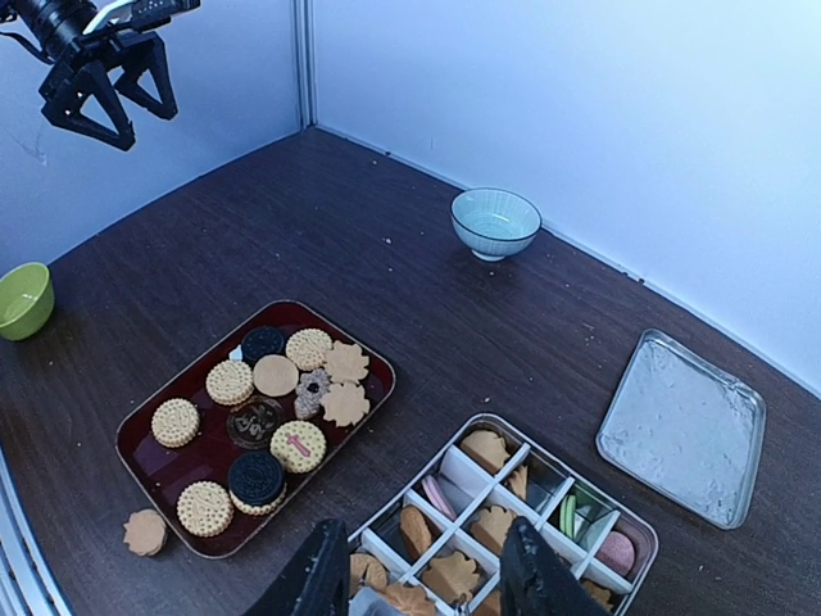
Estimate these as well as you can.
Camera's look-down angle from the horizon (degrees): 47
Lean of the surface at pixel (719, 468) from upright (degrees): 90
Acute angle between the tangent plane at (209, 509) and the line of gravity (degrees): 89
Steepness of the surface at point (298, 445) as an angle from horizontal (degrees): 3
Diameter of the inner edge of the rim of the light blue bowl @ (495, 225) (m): 0.10
